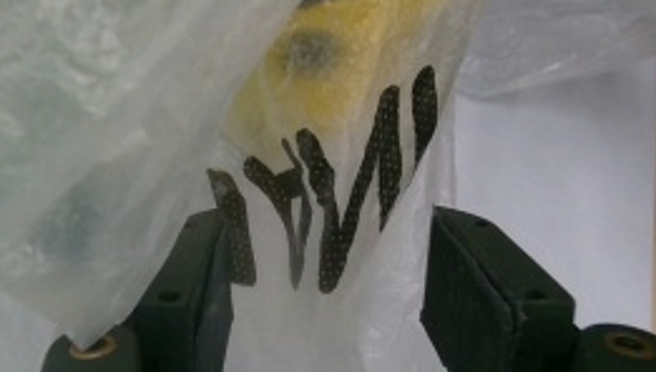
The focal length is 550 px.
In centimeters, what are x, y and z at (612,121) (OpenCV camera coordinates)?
(12.5, -2.8, 25.6)

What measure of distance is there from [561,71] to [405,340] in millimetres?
155

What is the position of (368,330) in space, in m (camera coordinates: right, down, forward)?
(0.012, 0.045, 0.168)

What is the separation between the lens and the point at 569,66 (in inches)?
10.21

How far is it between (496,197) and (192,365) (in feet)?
0.539

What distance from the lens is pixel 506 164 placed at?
221mm

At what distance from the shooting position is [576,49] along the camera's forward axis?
0.261m

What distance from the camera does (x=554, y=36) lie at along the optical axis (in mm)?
259

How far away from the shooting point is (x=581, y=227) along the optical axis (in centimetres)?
21.6

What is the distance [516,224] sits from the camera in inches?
8.14

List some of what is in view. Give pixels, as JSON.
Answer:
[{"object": "plastic bag", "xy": [335, 333]}]

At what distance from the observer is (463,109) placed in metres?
0.231

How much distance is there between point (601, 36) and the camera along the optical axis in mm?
262
